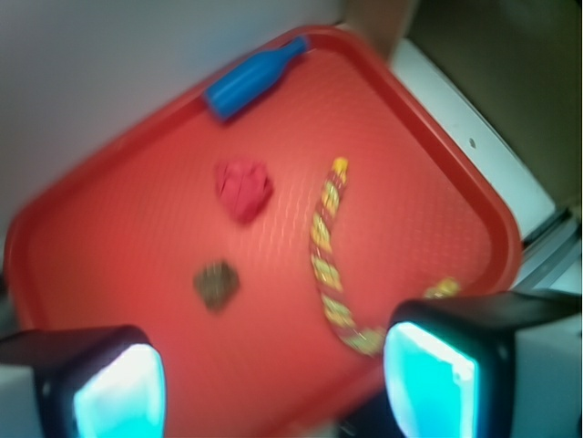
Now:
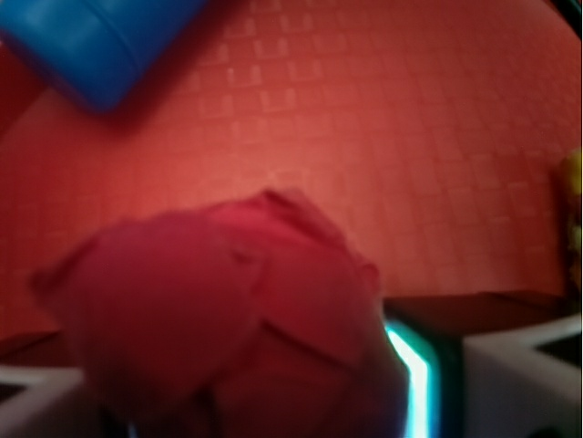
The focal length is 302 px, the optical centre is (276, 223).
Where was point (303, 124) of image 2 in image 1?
[269, 137]
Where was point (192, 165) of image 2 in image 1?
[238, 140]
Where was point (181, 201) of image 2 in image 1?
[232, 148]
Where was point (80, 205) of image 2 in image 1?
[208, 142]
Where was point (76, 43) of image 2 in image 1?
[220, 106]
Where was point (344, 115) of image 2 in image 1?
[281, 137]
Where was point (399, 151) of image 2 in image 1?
[292, 150]
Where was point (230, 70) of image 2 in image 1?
[256, 118]
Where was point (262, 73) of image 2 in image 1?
[264, 120]
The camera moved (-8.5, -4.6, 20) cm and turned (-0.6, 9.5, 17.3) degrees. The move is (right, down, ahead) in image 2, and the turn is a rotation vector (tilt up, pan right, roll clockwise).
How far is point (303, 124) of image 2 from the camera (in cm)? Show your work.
Same point in image 1: (269, 137)
Lens distortion: small
With the camera's turn undone = (269, 137) rotated by (0.6, -9.5, -17.3) degrees = (192, 145)
Disparity in x = 192 - 303 = -111 px
Pixels from centre = 192 - 276 = -84 px
Depth = (focal length * move right - pixels from centre * move ahead) / disparity = (302 * (-8.5) - (-84) * 20) / (-111) = (-2567 - (-1680)) / (-111) = -887 / (-111) = 8.0 cm
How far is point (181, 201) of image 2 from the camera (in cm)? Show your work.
Same point in image 1: (232, 148)
Lens distortion: small
With the camera's turn undone = (232, 148) rotated by (0.6, -9.5, -17.3) degrees = (157, 166)
Disparity in y = 166 - 201 = -35 px
Pixels from centre = 166 - 223 = -57 px
Depth = (focal length * move down - pixels from centre * move ahead) / disparity = (302 * (-4.6) - (-57) * 20) / (-35) = (-1389.2 - (-1140)) / (-35) = -249.2 / (-35) = 7.1 cm
